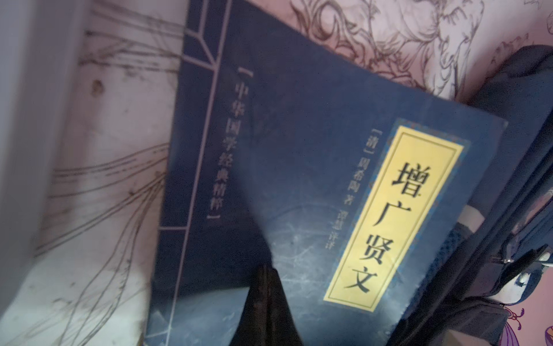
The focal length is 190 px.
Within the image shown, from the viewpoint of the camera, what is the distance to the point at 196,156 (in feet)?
0.222

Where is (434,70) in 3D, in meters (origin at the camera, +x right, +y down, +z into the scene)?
(0.098, -0.053, 0.112)

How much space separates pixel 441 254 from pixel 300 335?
0.110 meters

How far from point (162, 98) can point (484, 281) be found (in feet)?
0.804

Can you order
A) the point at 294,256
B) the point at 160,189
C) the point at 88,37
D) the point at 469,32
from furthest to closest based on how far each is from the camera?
the point at 469,32 > the point at 294,256 > the point at 160,189 > the point at 88,37

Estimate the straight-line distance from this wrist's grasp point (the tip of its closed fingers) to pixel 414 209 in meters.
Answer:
0.081

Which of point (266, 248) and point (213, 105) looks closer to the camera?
point (213, 105)

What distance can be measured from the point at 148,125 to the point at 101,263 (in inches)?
2.00

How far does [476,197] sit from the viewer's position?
0.357 feet

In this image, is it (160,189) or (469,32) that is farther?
(469,32)

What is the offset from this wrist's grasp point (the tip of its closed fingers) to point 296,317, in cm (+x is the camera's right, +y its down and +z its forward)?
(1.8, 2.5, 1.1)

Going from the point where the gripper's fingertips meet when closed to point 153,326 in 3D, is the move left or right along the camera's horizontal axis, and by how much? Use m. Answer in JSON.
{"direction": "left", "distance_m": 0.049}

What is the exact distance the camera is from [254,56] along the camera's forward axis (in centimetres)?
6.5

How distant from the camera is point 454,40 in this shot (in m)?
0.111

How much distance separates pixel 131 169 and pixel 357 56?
99 mm

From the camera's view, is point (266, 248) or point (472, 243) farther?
point (472, 243)

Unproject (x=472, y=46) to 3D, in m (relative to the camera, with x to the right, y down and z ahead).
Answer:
(0.129, -0.071, 0.120)

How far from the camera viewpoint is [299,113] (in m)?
0.074

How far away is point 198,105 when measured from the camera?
0.207 ft

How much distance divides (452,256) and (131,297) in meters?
0.186

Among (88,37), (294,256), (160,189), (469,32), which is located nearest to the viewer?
(88,37)

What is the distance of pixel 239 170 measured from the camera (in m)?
0.073

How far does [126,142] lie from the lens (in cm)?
6.1

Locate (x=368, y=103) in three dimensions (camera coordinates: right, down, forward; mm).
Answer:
(41, -25, 78)

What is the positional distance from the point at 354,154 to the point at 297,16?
5.4 cm

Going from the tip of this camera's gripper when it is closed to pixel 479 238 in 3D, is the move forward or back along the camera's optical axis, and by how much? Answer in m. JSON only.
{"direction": "forward", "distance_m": 0.033}

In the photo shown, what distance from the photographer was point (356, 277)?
0.104 metres
